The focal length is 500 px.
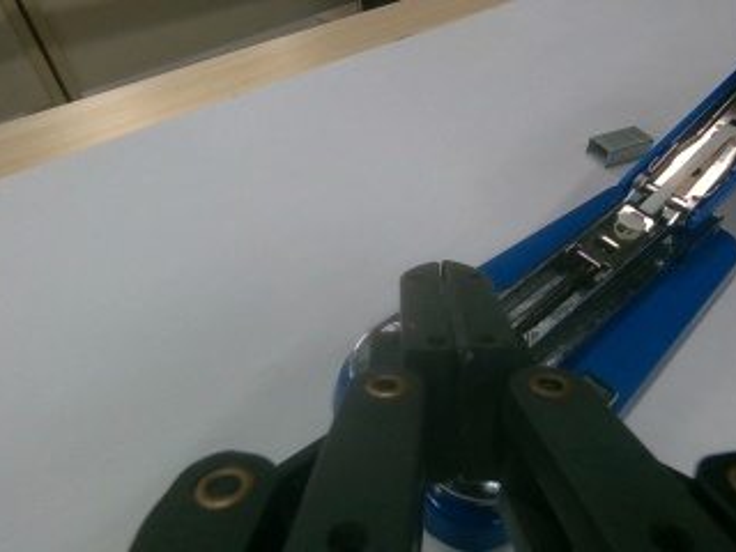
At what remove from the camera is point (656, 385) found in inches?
5.16

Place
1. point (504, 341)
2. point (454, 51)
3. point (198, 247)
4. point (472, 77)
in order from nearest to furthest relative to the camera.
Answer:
point (504, 341), point (198, 247), point (472, 77), point (454, 51)

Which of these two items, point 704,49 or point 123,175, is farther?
point 704,49

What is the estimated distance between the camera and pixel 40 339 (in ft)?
0.496

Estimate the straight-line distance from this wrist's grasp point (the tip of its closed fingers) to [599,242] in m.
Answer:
0.050

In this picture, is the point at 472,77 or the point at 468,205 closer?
the point at 468,205

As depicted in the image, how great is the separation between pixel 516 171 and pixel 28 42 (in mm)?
1266

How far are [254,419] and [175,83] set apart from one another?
0.257 m

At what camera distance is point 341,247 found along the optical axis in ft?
0.570

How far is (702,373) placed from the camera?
0.133m

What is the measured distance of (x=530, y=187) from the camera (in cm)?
19.4

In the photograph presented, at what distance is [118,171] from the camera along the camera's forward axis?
0.690ft

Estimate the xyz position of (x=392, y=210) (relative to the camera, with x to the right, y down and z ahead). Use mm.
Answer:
(9, -24, 187)

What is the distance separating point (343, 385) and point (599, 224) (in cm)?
8.0

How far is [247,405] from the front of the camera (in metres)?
0.133

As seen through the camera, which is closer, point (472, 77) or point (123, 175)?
point (123, 175)

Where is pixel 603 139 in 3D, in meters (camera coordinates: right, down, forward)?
(0.098, -0.057, 0.202)

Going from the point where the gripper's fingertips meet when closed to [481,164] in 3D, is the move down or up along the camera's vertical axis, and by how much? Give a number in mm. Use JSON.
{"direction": "up", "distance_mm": 54}

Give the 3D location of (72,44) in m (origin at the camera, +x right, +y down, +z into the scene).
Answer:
(-0.663, -0.519, 1.146)

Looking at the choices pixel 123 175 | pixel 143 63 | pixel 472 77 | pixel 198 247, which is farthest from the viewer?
pixel 143 63

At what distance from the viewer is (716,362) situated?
0.443ft

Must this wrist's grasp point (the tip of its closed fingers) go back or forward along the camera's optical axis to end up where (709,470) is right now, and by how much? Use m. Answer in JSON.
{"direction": "back", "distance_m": 0.057}

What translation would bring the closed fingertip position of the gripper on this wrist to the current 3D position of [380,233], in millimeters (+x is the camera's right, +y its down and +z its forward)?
(-10, -23, 65)

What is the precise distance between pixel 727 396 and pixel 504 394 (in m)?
0.095

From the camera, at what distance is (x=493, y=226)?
0.178m

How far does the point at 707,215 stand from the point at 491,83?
14.3 cm

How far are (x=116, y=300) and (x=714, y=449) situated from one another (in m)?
0.174
